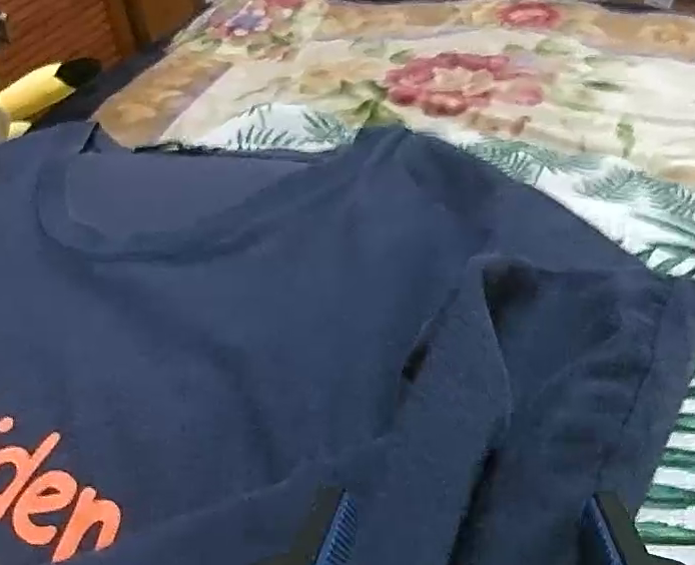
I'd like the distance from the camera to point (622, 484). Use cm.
11.6 cm

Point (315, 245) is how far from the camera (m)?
0.209 m

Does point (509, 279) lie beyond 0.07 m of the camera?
yes

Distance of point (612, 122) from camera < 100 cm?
yes

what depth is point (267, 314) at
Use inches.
7.5 in

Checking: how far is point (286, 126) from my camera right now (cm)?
74.8 cm

